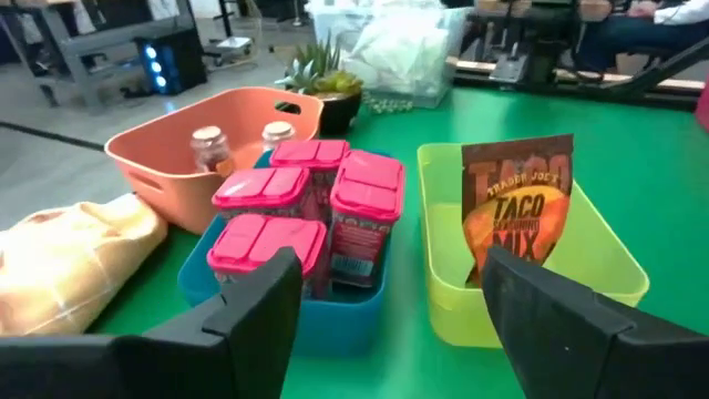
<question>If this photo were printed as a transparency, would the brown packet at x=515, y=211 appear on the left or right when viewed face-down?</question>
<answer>left</answer>
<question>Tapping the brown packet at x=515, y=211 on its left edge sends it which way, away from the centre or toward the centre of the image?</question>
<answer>away from the centre</answer>
